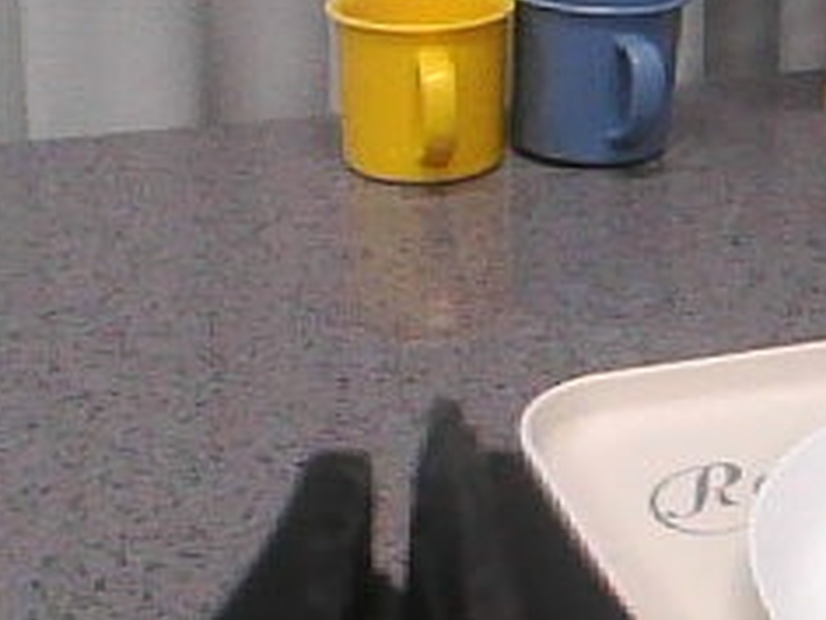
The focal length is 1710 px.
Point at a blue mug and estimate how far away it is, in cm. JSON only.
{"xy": [596, 29], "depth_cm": 68.5}
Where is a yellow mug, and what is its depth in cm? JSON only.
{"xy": [425, 40], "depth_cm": 66.4}
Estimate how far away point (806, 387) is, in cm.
51.6
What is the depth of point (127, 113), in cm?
76.6
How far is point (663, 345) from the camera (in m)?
0.554
